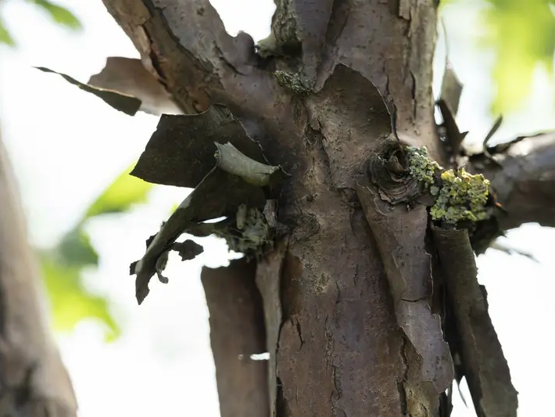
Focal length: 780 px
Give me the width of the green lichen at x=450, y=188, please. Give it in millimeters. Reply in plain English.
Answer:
35 millimeters
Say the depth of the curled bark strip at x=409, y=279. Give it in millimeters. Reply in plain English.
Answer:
Estimated at 462 millimeters.
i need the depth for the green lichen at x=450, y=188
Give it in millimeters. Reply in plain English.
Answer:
About 492 millimeters from the camera.
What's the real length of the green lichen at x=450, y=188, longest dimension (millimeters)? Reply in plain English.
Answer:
About 67 millimeters.
